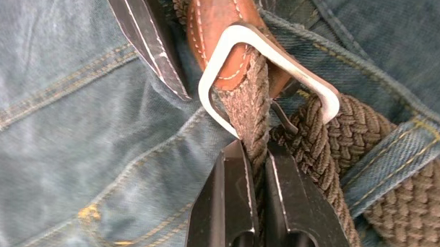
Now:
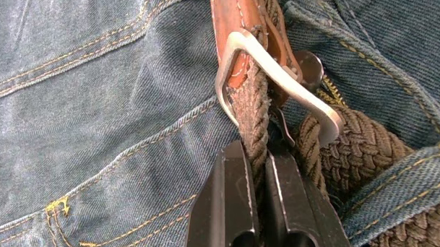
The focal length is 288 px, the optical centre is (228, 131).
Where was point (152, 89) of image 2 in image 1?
[159, 100]
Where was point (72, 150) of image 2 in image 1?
[90, 161]
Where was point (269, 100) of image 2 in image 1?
moved
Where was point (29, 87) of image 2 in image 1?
[45, 107]
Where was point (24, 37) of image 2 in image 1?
[32, 61]
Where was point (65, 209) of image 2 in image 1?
[97, 215]
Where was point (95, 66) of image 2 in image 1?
[104, 82]
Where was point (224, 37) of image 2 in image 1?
moved
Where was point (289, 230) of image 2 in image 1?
on the gripper
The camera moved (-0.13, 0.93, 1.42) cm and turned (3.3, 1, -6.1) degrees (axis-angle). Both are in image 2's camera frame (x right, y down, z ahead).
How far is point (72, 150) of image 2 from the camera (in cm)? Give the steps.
Same point in image 1: (90, 161)
Lens distortion: small
With the camera's turn undone = (90, 161) rotated by (-3.3, -1, 6.1) degrees = (80, 163)
Disparity in y = 163 - 150 = 13 px
Pixels from centre = 163 - 131 = 32 px
Depth = (focal length * move down - pixels from centre * move ahead) / disparity = (288 * 0.93 - 32 * 1.42) / 13 = (267.84 - 45.44) / 13 = 222.4 / 13 = 17.1 cm
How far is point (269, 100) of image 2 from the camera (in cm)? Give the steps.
Same point in image 1: it moved, so can't triangulate
Depth: about 8.2 cm
